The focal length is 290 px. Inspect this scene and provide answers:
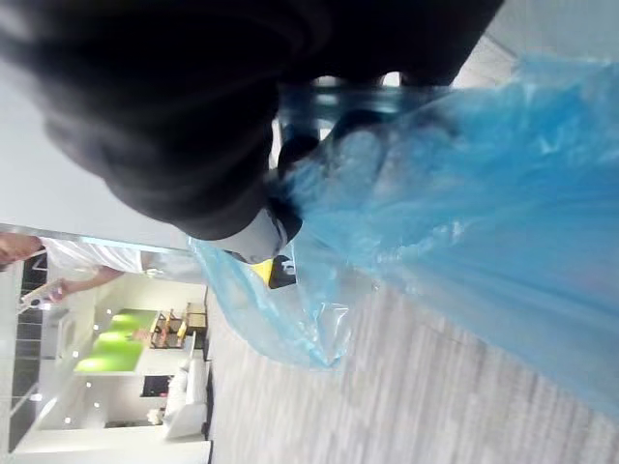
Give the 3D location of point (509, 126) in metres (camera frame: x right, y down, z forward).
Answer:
(0.071, -0.040, 0.099)

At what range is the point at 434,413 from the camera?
769 mm

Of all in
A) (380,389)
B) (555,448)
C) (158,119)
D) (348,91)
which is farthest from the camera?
(380,389)

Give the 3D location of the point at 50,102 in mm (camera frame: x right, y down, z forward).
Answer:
(-36, -20, 42)

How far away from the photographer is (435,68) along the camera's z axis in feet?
0.20

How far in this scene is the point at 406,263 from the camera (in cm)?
12.1

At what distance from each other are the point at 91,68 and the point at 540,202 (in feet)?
0.54

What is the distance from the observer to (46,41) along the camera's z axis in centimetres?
3.6

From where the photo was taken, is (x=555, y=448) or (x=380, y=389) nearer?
(x=555, y=448)

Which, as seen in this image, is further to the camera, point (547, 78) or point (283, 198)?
point (547, 78)

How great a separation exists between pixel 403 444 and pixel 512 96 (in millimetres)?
1013

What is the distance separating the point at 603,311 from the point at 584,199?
64 millimetres

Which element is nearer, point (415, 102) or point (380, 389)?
point (415, 102)

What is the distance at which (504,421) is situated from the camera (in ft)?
1.99

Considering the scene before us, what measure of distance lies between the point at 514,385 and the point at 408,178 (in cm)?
73.5

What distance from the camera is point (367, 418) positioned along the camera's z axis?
39.98 inches

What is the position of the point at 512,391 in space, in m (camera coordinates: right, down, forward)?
(0.443, 0.311, 0.603)

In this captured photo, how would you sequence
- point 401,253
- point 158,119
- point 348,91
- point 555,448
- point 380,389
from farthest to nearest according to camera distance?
point 380,389 → point 555,448 → point 401,253 → point 348,91 → point 158,119

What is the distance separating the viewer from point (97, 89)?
1.59 inches

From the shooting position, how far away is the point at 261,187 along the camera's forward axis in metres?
0.07

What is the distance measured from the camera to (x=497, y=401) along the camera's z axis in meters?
0.63

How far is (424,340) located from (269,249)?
2.899ft

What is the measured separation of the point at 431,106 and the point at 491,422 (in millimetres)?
800
